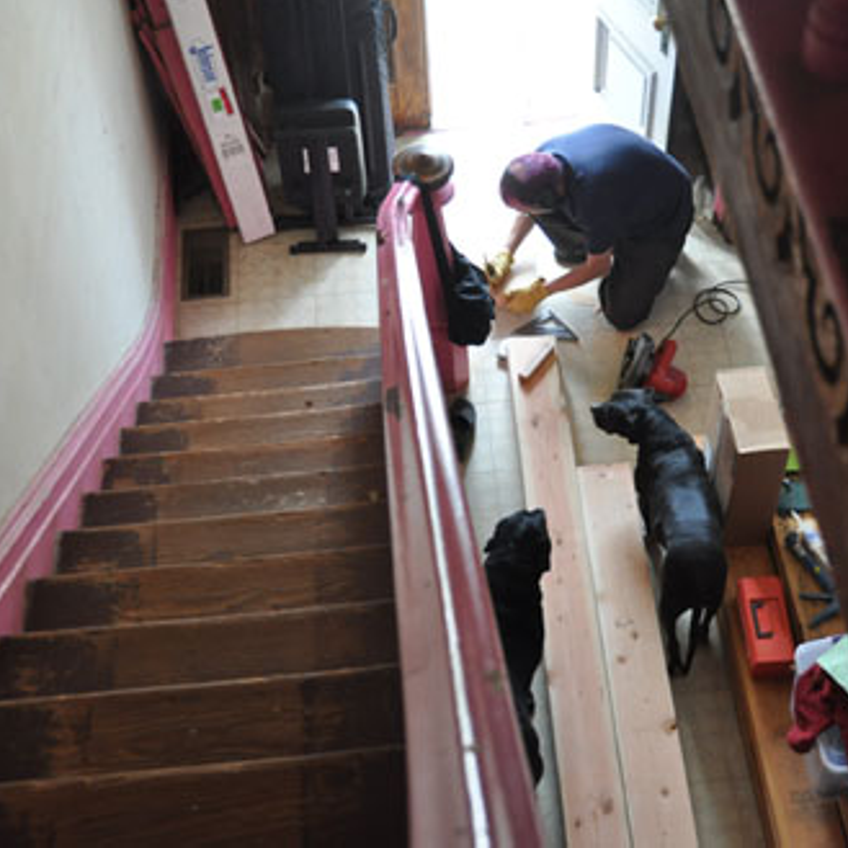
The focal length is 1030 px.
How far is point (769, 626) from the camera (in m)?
3.909
